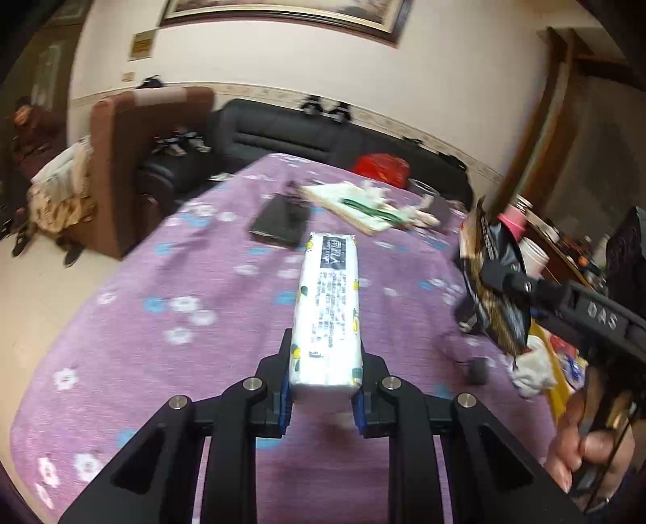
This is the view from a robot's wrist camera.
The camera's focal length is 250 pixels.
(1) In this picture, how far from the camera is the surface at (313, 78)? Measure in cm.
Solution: That's 132.6 centimetres.
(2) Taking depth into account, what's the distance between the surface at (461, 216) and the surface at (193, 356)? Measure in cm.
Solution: Just about 82.9 centimetres.
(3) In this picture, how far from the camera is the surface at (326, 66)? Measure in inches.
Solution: It's 49.8 inches away.
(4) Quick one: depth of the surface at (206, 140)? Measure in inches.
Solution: Its depth is about 53.2 inches.
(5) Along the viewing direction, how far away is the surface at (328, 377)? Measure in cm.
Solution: The camera is 8.1 centimetres from the surface at (328, 377).
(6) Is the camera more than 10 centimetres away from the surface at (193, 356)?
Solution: yes
